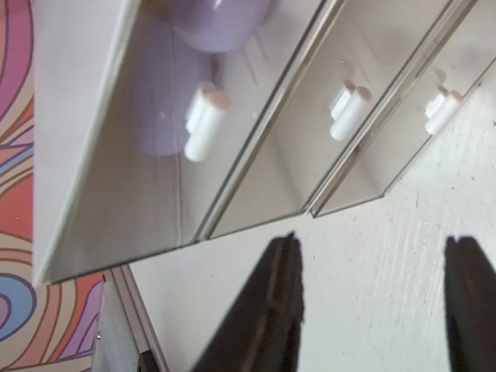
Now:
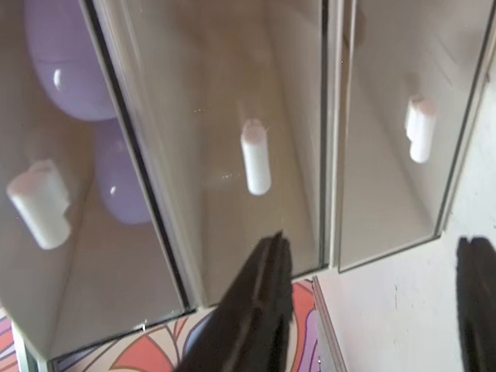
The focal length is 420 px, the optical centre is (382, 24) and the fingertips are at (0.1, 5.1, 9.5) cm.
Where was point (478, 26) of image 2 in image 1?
[489, 49]
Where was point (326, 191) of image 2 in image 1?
[345, 151]
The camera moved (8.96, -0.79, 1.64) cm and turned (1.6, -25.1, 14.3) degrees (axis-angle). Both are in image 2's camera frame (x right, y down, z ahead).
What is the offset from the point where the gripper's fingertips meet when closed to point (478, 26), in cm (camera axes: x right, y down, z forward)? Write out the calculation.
Same point in image 1: (489, 49)
Lens distortion: small
With the camera's turn undone = (489, 49) rotated by (-1.6, 25.1, -14.3) degrees = (731, 7)
Shift in x = 731 − 478 = 253 px
Pixels from centre = 731 − 382 = 349 px
Depth = (focal length × move right − pixels from centre × move ahead) ÷ shift = (420 × 8.96 − 349 × 1.64) ÷ 253 = (3763.2 − 572.36) ÷ 253 = 3190.84 ÷ 253 = 12.6 cm
Right of the camera = (x − centre x) × depth ÷ focal length = (478 − 382) × 12.6 ÷ 420 = 2.9 cm
Down from the camera = (y − centre y) × depth ÷ focal length = (26 − 24) × 12.6 ÷ 420 = 0.1 cm
Offset = (right, down, depth) − fingertips = (2.9, 0.1, 12.6) − (0.1, 5.1, 9.5) = (2.8, -5.0, 3.1) cm
Would the fingertips close on that exact spot? no
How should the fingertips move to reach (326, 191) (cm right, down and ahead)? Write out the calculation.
Same point in image 1: (345, 151)
Lens distortion: small
With the camera's turn undone = (345, 151) rotated by (-1.6, 25.1, -14.3) degrees = (573, 156)
Shift in x = 573 − 326 = 247 px
Pixels from centre = 573 − 382 = 191 px
Depth = (focal length × move right − pixels from centre × move ahead) ÷ shift = (420 × 8.96 − 191 × 1.64) ÷ 247 = (3763.2 − 313.24) ÷ 247 = 3449.96 ÷ 247 = 14.0 cm
Right of the camera ≈ -1.9 cm
Down from the camera ≈ 5.2 cm
Offset = (right, down, depth) − fingertips = (-1.9, 5.2, 14.0) − (0.1, 5.1, 9.5) = (-2.0, 0.1, 4.5) cm
Would the fingertips close on that exact spot? no
